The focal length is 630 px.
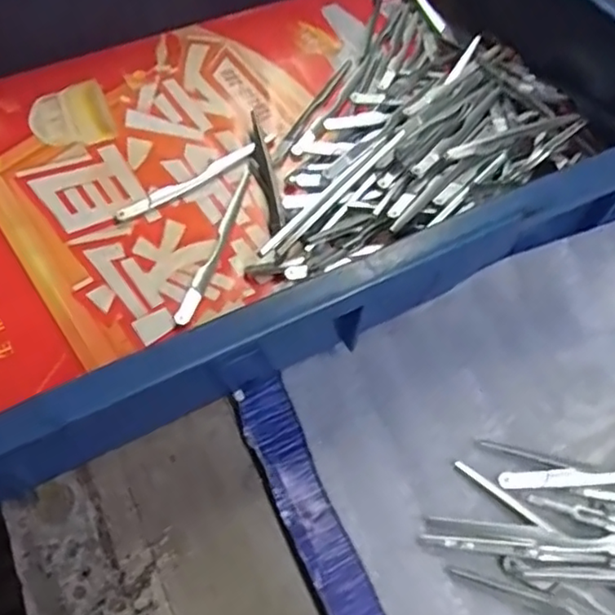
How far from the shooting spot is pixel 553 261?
12.52 inches

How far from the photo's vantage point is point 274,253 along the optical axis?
0.32 meters

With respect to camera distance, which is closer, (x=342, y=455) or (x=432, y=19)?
(x=342, y=455)

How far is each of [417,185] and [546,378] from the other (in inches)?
4.53

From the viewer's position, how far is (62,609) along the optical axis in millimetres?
241

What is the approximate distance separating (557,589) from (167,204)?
0.26 metres

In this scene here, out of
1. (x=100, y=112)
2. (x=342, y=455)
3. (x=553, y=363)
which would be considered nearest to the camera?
(x=342, y=455)

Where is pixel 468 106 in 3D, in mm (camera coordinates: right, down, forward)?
(93, -116, 364)

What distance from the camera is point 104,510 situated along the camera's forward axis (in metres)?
0.26

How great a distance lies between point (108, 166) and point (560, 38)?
27.6 centimetres

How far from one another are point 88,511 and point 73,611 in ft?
0.12

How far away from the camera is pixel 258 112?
1.243ft

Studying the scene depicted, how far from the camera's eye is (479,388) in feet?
0.96

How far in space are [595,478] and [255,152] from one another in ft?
0.79

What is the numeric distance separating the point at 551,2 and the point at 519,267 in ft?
0.56

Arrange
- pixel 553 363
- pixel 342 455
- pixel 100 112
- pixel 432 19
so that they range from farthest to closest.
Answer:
pixel 432 19, pixel 100 112, pixel 553 363, pixel 342 455

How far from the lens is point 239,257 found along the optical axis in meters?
0.33

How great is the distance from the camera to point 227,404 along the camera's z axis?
28.7cm

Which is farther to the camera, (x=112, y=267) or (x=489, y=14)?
(x=489, y=14)

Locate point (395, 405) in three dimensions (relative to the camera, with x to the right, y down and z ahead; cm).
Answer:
(4.0, 4.5, 28.7)

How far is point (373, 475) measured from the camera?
0.27 m

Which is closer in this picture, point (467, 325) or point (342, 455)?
point (342, 455)

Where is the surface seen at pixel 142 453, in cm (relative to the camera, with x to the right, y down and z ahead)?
(-7.2, 6.4, 27.6)
